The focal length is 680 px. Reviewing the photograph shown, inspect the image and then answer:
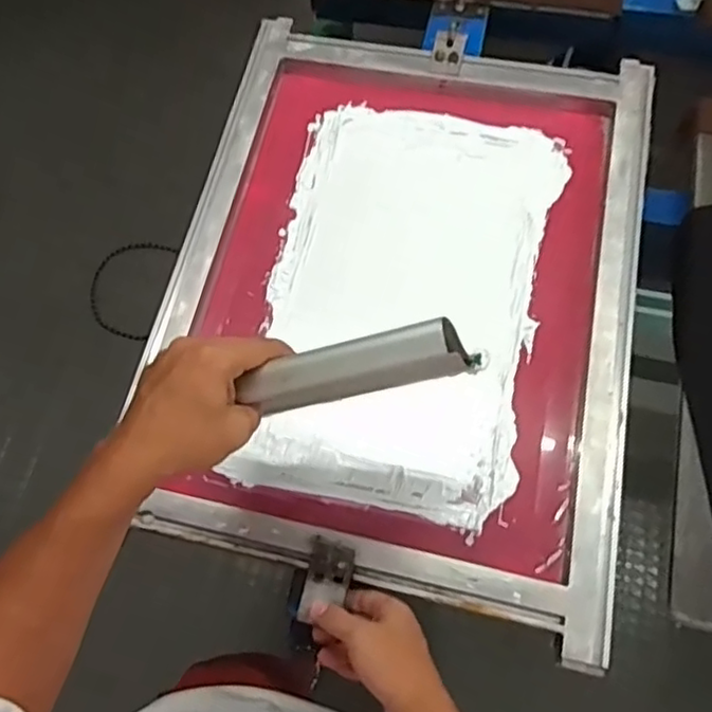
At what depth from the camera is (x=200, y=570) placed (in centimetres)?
110.0

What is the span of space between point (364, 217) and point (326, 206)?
0.046 metres

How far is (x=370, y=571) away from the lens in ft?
1.997

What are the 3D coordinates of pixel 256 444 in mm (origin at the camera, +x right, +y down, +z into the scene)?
(-99, 89, 672)

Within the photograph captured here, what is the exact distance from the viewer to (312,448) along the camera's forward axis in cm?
67.5

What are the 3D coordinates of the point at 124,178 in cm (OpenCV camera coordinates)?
(-63.4, -48.4, 185.3)

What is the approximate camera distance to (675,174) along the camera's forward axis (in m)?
0.870

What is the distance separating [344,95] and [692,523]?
2.016ft

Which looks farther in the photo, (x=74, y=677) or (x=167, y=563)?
(x=167, y=563)

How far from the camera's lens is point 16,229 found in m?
1.723

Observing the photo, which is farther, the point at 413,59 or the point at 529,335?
the point at 413,59

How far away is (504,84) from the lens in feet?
2.813

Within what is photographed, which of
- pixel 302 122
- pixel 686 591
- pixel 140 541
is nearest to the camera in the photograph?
pixel 686 591

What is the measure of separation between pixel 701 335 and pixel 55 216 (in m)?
1.574

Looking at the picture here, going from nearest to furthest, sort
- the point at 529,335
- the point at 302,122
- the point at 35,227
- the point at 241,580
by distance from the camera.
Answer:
the point at 529,335 → the point at 302,122 → the point at 241,580 → the point at 35,227

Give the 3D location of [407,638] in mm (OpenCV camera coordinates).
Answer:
(39, 213, 510)

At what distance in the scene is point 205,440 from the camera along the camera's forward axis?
0.428 m

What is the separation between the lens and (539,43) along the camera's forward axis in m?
0.950

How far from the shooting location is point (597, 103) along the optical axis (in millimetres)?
833

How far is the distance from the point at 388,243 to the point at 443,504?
0.300m

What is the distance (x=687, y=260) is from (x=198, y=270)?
53.9cm

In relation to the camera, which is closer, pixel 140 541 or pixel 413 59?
pixel 413 59

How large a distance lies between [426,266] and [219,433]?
15.97 inches
